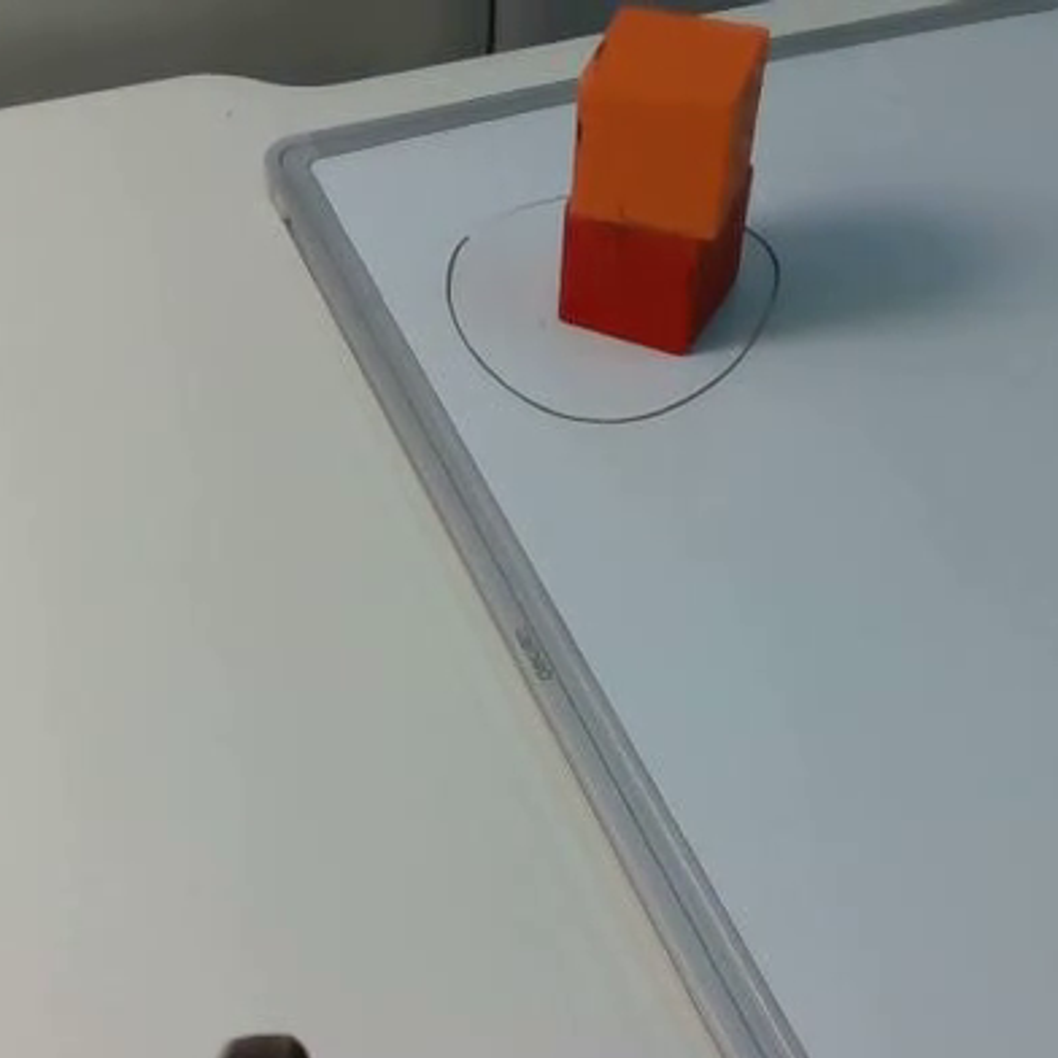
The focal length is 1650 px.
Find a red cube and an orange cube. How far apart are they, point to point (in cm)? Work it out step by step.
Red cube: pixel (657, 279), depth ≈ 57.2 cm
Orange cube: pixel (667, 112), depth ≈ 52.4 cm
Gap across the image ≈ 4.1 cm
Depth gap = 57.2 − 52.4 = 4.8 cm
Distance = √(gap across the image² + depth gap²) = √(4.1² + 4.8²) = 6.3 cm
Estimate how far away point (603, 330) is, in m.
0.599
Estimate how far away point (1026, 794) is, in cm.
46.7
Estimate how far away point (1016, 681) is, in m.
0.493
